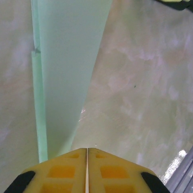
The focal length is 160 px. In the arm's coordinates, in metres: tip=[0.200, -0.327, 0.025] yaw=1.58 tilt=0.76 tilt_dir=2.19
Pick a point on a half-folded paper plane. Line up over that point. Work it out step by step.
Half-folded paper plane: at (65, 60)
Spot straight below the gripper: (75, 138)
Gap right in the image ≈ -0.008 m
Gap up in the image ≈ 0.051 m
Image right, in the arm's axes = (cos(yaw), sin(yaw)) = (cos(1.58), sin(1.58)) = (-0.009, 1.000)
Image up, in the arm's axes = (-sin(yaw), cos(yaw)) = (-1.000, -0.009)
Move = gap right × image right + gap up × image up = -0.008 × (-0.009, 1.000) + 0.051 × (-1.000, -0.009) = (-0.051, -0.008) m
Target = tip + move = (0.200, -0.327) + (-0.051, -0.008) = (0.149, -0.335) m
Distance to move = √((-0.051)² + (-0.008)²) = 0.052 m
Already lined up (within 0.02 m)? 0.052 ≥ 0.02, so no
